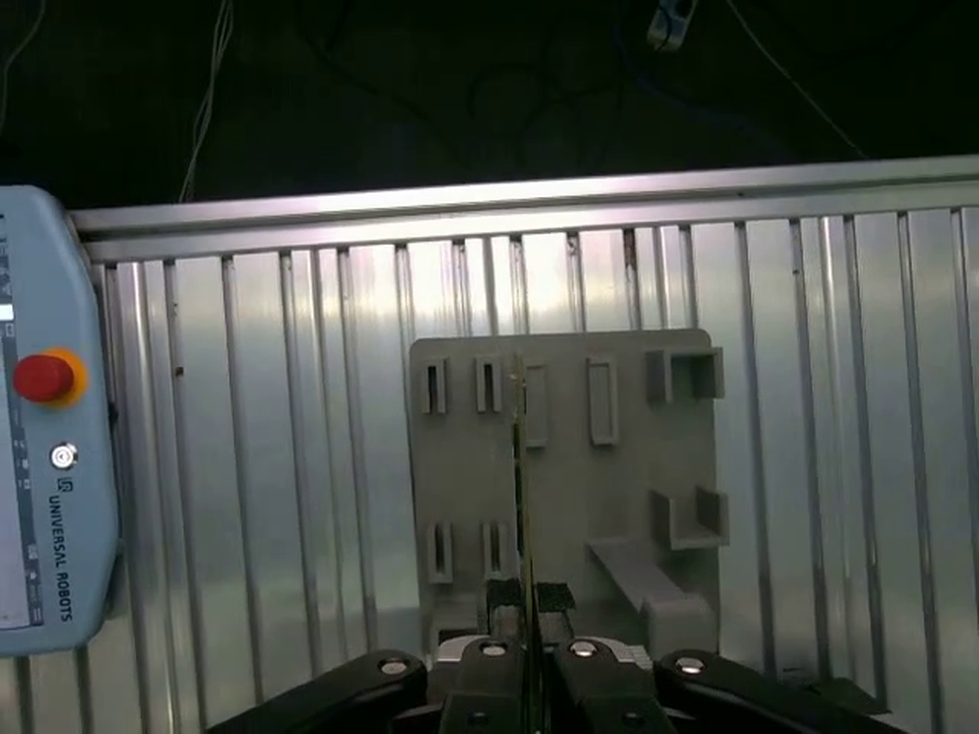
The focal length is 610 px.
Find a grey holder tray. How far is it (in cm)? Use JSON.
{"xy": [566, 519], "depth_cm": 41.4}
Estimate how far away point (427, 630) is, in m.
0.414
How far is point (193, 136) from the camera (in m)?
1.208
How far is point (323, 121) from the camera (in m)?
1.215
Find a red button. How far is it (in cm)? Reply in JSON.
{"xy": [45, 375], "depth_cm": 35.8}
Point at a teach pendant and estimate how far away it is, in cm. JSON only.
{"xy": [45, 491], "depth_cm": 37.6}
